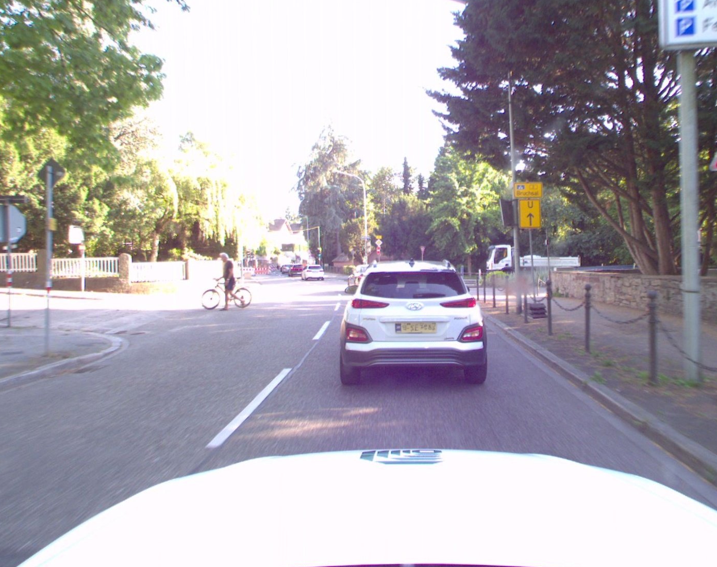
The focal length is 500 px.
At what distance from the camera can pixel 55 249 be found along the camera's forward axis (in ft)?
74.7

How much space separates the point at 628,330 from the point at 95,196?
70.6 ft

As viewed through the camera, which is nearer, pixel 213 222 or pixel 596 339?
pixel 596 339

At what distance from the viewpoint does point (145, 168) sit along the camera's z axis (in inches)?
940

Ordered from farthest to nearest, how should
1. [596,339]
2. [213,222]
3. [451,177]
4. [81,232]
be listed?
[451,177], [213,222], [81,232], [596,339]

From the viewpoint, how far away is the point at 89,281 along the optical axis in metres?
22.2

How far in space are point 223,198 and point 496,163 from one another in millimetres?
15783

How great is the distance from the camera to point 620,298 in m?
13.8

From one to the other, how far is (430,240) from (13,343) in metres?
43.1

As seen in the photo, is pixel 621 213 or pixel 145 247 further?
pixel 145 247

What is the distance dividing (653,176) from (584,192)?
444cm

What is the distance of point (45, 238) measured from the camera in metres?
21.9

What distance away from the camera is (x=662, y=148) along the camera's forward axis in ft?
36.6

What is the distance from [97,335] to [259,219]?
15.3 meters

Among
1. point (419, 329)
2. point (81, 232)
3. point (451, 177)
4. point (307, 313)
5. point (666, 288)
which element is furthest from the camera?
point (451, 177)

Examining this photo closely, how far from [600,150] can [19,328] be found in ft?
49.4

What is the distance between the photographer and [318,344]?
30.8 feet

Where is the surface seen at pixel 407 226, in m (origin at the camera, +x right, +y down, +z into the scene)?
(5.26, -5.77, 50.38)

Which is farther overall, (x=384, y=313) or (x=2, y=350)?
(x=2, y=350)

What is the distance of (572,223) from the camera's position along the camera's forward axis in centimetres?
4625

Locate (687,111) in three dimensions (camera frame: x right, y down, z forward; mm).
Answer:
(3645, -1876, 5179)

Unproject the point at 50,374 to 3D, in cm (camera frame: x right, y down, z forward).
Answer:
(-461, 133, 801)

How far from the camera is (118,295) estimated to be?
2180 centimetres
